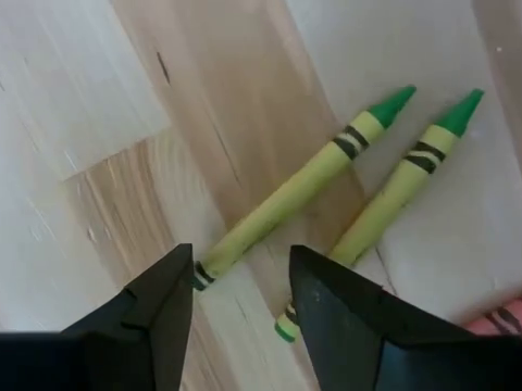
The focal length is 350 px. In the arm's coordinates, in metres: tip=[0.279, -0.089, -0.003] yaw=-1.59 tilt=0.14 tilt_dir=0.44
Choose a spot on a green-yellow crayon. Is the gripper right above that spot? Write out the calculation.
Green-yellow crayon: at (330, 162)
Spot straight below the gripper: (243, 259)
Gap right in the picture ≈ 0.025 m
Gap up in the picture ≈ 0.030 m
Picture right, in the arm's axes = (cos(yaw), sin(yaw)) = (cos(-1.59), sin(-1.59)) = (-0.019, -1.000)
Picture up, in the arm's axes = (-sin(yaw), cos(yaw)) = (1.000, -0.019)
Move = gap right × picture right + gap up × picture up = 0.025 × (-0.019, -1.000) + 0.030 × (1.000, -0.019) = (0.030, -0.026) m
Goal = tip + move = (0.279, -0.089) + (0.030, -0.026) = (0.309, -0.115) m
Length of the move = √(0.030² + (-0.026)²) = 0.040 m
Lined up (within 0.02 m)? 0.040 ≥ 0.02, so no
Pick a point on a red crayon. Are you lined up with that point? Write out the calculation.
Red crayon: at (520, 316)
Spot straight below the gripper: (243, 259)
Gap right in the picture ≈ 0.089 m
Gap up in the picture ≈ -0.019 m
Picture right, in the arm's axes = (cos(yaw), sin(yaw)) = (cos(-1.59), sin(-1.59)) = (-0.019, -1.000)
Picture up, in the arm's axes = (-sin(yaw), cos(yaw)) = (1.000, -0.019)
Move = gap right × picture right + gap up × picture up = 0.089 × (-0.019, -1.000) + (-0.019) × (1.000, -0.019) = (-0.021, -0.089) m
Goal = tip + move = (0.279, -0.089) + (-0.021, -0.089) = (0.258, -0.178) m
Length of the move = √((-0.021)² + (-0.089)²) = 0.091 m
Lined up (within 0.02 m)? 0.091 ≥ 0.02, so no
